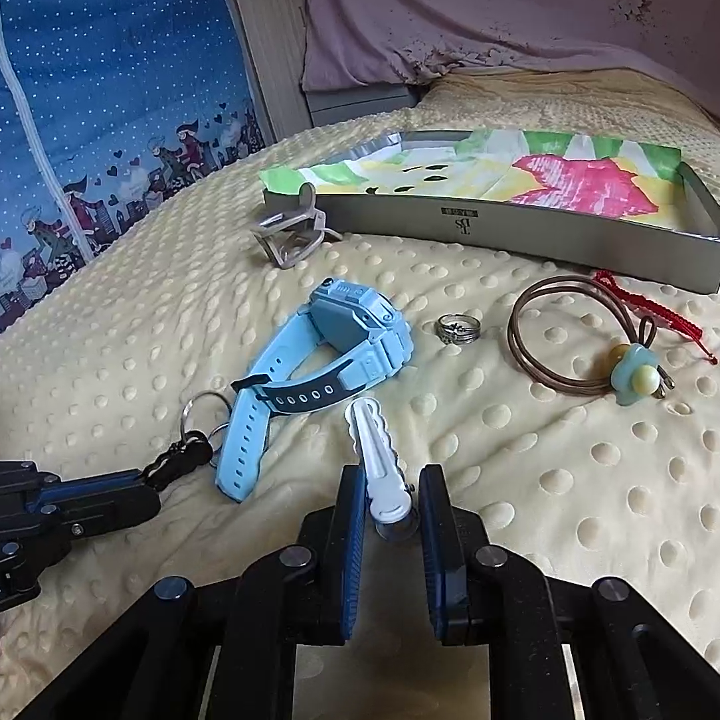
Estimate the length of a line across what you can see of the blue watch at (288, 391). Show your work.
True size ≈ 9.4 cm
Endpoints: (219, 457), (387, 300)
Size in pixels = √((387 - 219)² + (457 - 300)²) = 230 px
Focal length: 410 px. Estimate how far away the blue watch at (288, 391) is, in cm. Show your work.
Distance from the camera = focal length · true size / size in pixels = 410 · 9.4 / 230 = 16.8 cm
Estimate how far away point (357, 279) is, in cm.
23.1
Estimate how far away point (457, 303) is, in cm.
20.4
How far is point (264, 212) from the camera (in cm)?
36.1
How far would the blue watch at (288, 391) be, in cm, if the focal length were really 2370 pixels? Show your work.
Distance from the camera = focal length · true size / size in pixels = 2370 · 9.4 / 230 = 96.9 cm
